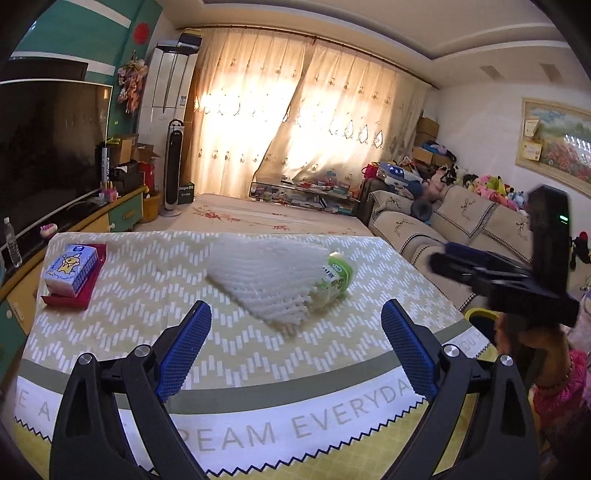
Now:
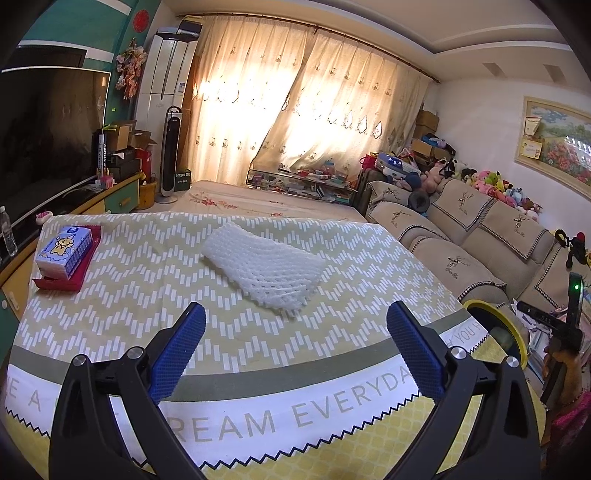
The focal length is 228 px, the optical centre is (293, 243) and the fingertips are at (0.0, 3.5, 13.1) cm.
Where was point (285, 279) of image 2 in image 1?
[287, 295]
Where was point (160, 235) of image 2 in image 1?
[164, 254]
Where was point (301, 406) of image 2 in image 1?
[301, 418]
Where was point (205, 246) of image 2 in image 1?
[208, 264]
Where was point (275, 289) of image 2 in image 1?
[276, 305]
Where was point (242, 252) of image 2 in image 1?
[245, 269]
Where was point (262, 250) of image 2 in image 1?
[264, 266]
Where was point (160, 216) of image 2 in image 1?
[163, 236]
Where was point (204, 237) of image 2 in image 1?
[207, 255]
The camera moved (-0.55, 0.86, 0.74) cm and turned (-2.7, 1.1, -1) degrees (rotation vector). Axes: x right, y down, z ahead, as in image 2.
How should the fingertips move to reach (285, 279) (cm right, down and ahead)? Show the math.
In image 1: (287, 295)
Lens distortion: small
Without the rotation = (287, 295) rotated by (2.7, -1.1, 1) degrees = (282, 284)
Parallax in y = 284 − 279 = 5 px, too small to triangulate
Depth ≈ 23.2 cm
Right of the camera = (x − centre x) × depth / focal length = (285 − 293) × 23.2 / 228 = -0.8 cm
Down from the camera = (y − centre y) × depth / focal length = (279 − 243) × 23.2 / 228 = 3.7 cm
From the fingertips = (right, down, depth) − fingertips = (-0.8, 3.7, 23.2) − (0.0, 3.5, 13.1) = (-0.8, 0.2, 10.1) cm
Between the fingers? no
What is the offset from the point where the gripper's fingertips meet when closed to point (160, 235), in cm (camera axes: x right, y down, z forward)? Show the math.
In image 1: (164, 254)
Lens distortion: too large to triangulate
Depth ≈ 25.7 cm
Right of the camera ≈ -17.1 cm
Down from the camera ≈ -1.1 cm
From the fingertips = (right, down, depth) − fingertips = (-17.1, -1.1, 25.7) − (0.0, 3.5, 13.1) = (-17.1, -4.6, 12.6) cm
Between the fingers? no
